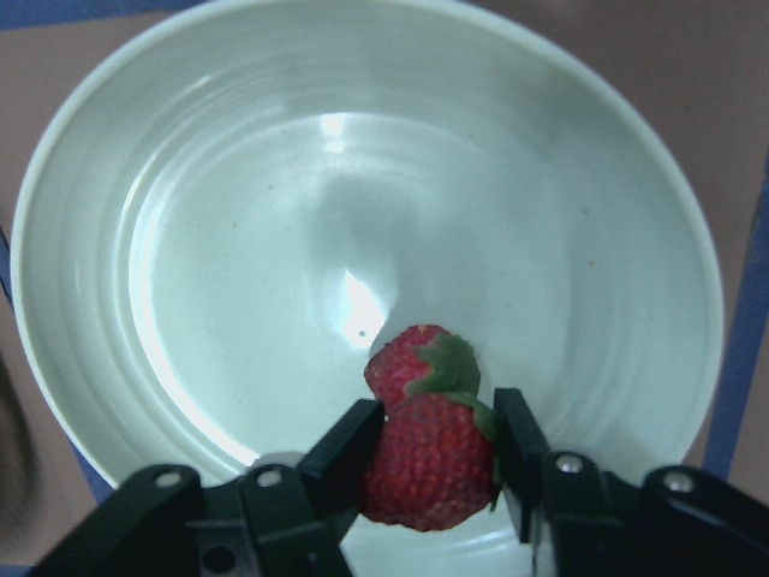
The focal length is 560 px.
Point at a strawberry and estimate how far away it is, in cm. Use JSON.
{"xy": [425, 360], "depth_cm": 15.4}
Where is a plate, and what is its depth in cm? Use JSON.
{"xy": [279, 185], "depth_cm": 15.8}
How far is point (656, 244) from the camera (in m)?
0.143
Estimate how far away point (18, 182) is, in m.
0.171
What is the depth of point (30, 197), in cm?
14.8
